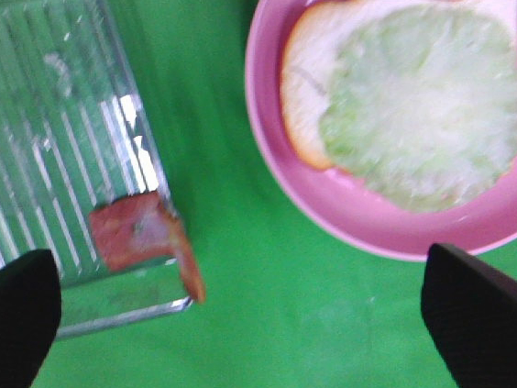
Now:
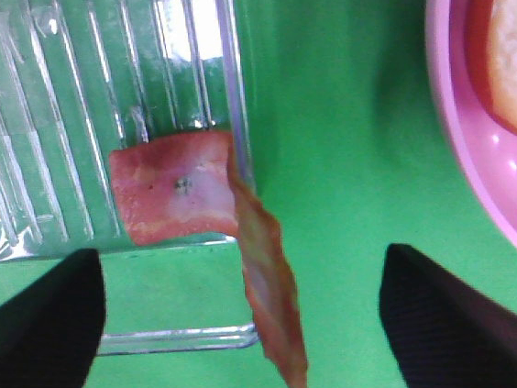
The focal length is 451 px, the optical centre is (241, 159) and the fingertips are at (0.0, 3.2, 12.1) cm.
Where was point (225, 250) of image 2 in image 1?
[170, 266]
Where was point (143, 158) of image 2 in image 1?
[110, 214]
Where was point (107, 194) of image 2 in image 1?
[89, 241]
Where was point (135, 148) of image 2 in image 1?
[104, 209]
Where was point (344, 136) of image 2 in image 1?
[232, 185]
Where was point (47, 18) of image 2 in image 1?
[43, 141]
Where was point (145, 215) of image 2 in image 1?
[115, 250]
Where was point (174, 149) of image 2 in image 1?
[129, 206]
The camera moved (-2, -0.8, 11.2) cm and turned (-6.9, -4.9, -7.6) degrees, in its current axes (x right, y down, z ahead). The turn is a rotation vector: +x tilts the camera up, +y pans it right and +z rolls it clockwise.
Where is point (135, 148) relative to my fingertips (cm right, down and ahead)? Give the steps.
In image 1: (104, 209)
Lens distortion: small
With the camera's turn undone = (104, 209) rotated by (6.9, 4.9, 7.6) degrees = (144, 139)
Shift in x = 144 - 135 = 9 px, too small to triangulate
Depth by eye ≈ 16.5 cm
Right of the camera = (x - centre x) · depth / focal length = (135 - 241) · 16.5 / 451 = -3.9 cm
Down from the camera = (y - centre y) · depth / focal length = (148 - 159) · 16.5 / 451 = -0.4 cm
From the fingertips = (right, down, depth) - fingertips = (-3.9, -0.4, 16.5) - (0.0, 3.2, 12.1) = (-3.9, -3.6, 4.4) cm
Would the fingertips close on that exact spot? no
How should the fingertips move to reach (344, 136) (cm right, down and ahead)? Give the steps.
In image 1: (232, 185)
Lens distortion: small
With the camera's turn undone = (232, 185) rotated by (6.9, 4.9, 7.6) degrees = (271, 132)
Shift in x = 271 - 344 = -73 px
Pixels from centre = 271 - 241 = 30 px
Depth = (focal length · move right - pixels from centre · move ahead) / shift = (451 · (-2) - 30 · 11.2) / (-73) = (-902 - 336) / (-73) = -1238 / (-73) = 17.0 cm
Right of the camera = (x - centre x) · depth / focal length = (344 - 241) · 17.0 / 451 = 3.9 cm
Down from the camera = (y - centre y) · depth / focal length = (136 - 159) · 17.0 / 451 = -0.9 cm
From the fingertips = (right, down, depth) - fingertips = (3.9, -0.9, 17.0) - (0.0, 3.2, 12.1) = (3.9, -4.1, 4.9) cm
Would the fingertips close on that exact spot? no
